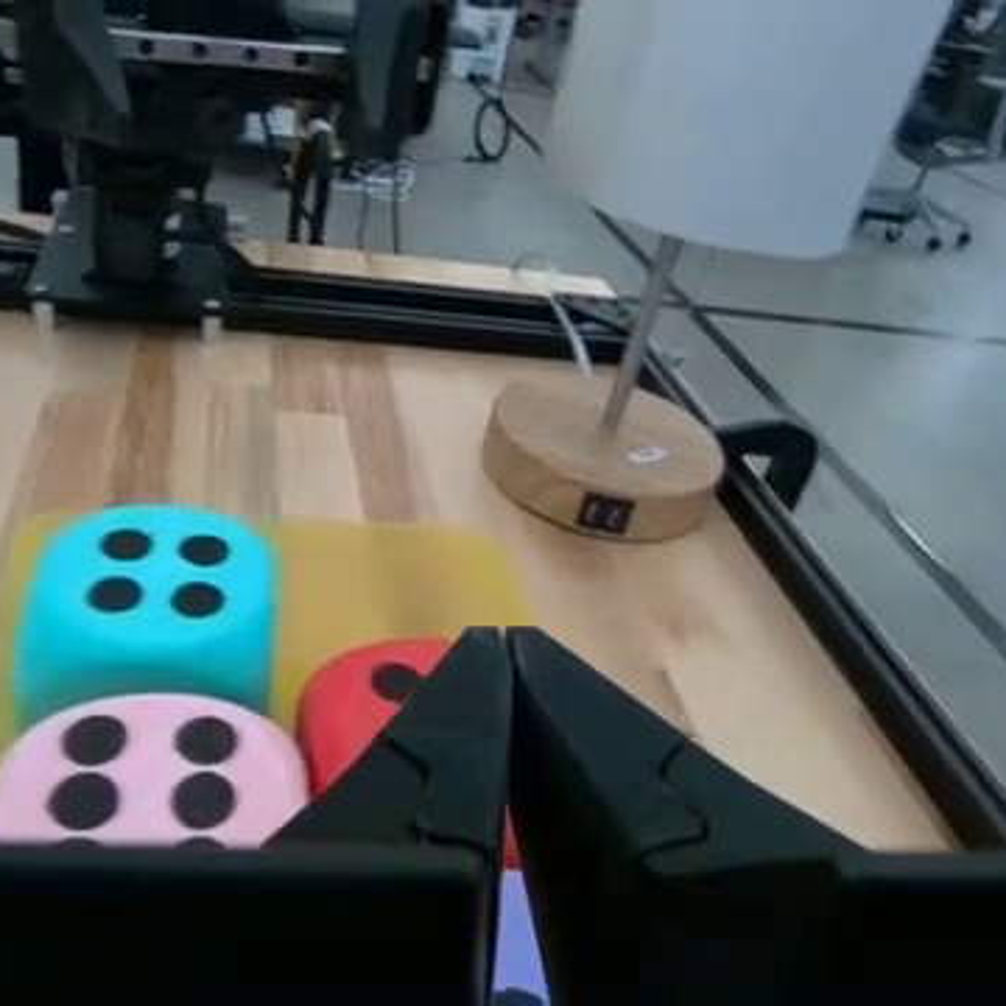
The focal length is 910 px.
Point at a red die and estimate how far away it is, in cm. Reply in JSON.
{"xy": [356, 688], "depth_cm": 27.3}
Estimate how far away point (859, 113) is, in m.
0.377
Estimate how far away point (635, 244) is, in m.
3.579
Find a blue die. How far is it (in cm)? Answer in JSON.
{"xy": [152, 599], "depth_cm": 28.6}
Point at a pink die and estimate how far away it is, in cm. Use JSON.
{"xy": [146, 769], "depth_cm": 23.6}
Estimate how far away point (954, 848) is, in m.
0.370
